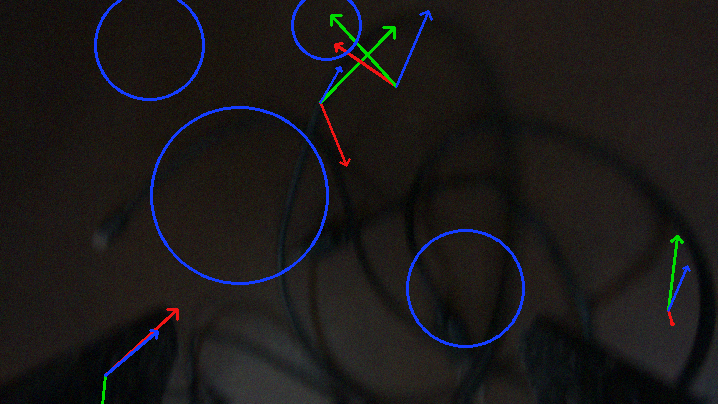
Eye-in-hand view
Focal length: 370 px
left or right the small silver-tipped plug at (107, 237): Left.
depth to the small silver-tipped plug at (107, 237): 21.6 cm.
